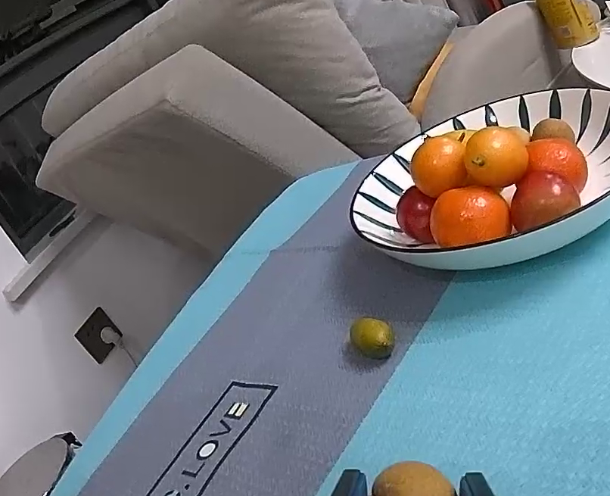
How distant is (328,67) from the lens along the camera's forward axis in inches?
24.40

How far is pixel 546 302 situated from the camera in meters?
0.23

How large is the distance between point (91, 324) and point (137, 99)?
2.138ft

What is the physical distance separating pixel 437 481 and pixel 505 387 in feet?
0.30

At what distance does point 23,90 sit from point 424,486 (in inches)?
49.59

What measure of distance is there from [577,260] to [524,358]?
64 mm

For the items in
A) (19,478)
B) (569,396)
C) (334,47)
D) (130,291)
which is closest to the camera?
(569,396)

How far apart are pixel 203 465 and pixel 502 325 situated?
15.9 centimetres

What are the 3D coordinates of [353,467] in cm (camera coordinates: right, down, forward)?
(1.8, 8.6, 21.0)

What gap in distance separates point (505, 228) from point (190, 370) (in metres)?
0.21

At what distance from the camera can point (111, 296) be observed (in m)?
1.14

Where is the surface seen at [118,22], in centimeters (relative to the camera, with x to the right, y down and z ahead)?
(-49.0, -58.3, 130.4)

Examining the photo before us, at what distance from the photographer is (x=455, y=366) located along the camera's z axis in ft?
0.74

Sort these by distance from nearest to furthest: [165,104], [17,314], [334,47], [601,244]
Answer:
[601,244], [165,104], [334,47], [17,314]

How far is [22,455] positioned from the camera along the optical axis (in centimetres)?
93.9

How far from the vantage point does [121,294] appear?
3.782 feet

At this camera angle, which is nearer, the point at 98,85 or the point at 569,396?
the point at 569,396

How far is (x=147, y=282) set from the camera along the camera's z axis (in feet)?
3.94

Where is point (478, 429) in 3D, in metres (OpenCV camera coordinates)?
(0.064, 0.067, 0.193)

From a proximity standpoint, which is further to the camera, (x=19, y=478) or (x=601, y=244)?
(x=19, y=478)

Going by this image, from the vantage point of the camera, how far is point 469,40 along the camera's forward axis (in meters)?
0.78

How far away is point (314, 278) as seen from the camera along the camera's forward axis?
1.165ft

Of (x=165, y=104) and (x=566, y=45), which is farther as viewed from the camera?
(x=566, y=45)
